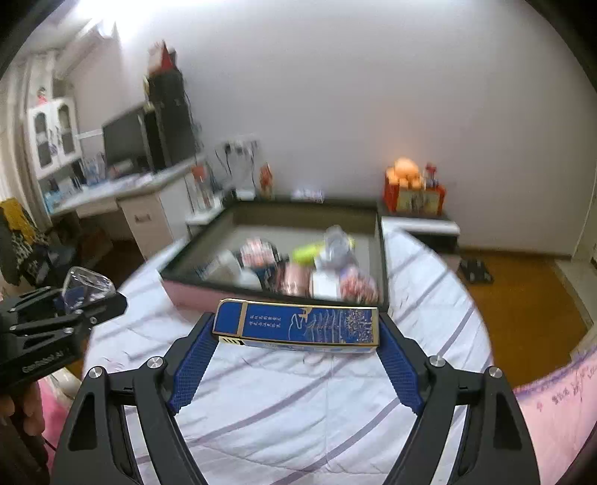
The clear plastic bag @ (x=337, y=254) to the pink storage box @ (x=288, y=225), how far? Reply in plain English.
Best guess: 16.6 cm.
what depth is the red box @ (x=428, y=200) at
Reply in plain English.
Somewhere near 106.1 cm.
